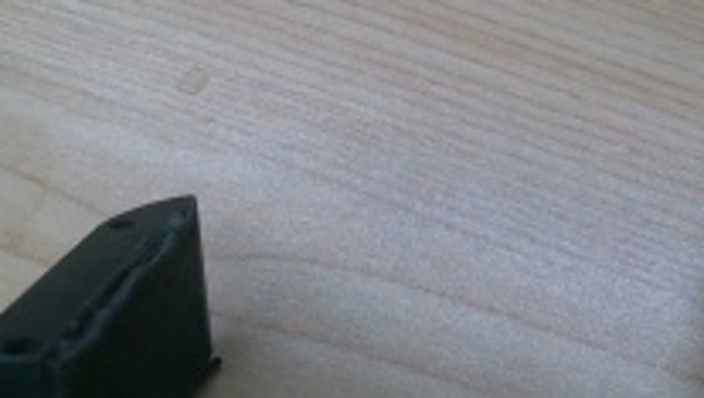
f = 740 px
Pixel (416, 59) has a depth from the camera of 4.9 in.
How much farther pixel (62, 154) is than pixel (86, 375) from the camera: 2.3 in.
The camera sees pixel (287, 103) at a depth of 4.8 in.
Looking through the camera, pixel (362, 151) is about 4.6 in away.
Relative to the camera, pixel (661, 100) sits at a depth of 4.6 in.
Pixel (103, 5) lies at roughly 5.4 in from the camera.
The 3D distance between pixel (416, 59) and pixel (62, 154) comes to 2.3 in.
